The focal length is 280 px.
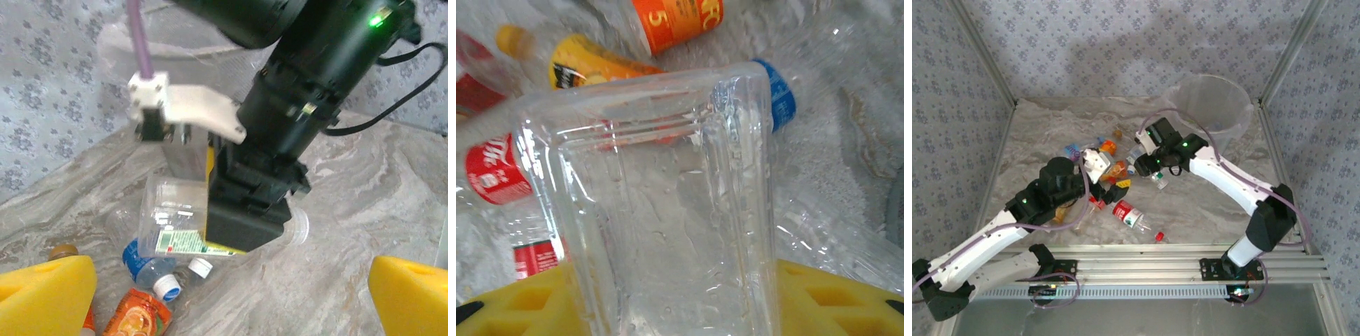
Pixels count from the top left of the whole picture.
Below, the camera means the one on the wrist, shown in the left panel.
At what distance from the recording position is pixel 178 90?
0.615 ft

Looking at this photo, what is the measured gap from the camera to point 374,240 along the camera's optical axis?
42.0cm

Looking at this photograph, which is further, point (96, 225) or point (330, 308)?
point (96, 225)

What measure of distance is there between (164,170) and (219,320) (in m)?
0.318

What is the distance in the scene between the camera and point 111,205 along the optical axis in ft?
1.705

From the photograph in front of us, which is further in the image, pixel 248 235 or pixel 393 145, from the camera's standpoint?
pixel 393 145

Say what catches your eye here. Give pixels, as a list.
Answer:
- white cap (299, 226)

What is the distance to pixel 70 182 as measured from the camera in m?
0.575

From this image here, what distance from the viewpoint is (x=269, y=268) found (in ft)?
1.321

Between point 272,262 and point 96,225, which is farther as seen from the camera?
point 96,225

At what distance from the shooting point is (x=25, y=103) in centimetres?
51.9

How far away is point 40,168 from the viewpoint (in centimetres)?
58.4

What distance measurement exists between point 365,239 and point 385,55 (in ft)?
1.455

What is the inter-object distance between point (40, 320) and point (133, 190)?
49.3 centimetres

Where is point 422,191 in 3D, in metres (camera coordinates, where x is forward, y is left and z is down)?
(0.478, -0.344, 0.041)

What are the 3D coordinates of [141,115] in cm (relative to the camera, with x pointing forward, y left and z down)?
(16.9, 5.3, -3.3)

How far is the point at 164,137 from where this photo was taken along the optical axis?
181 millimetres

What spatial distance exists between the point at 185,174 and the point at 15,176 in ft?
1.183
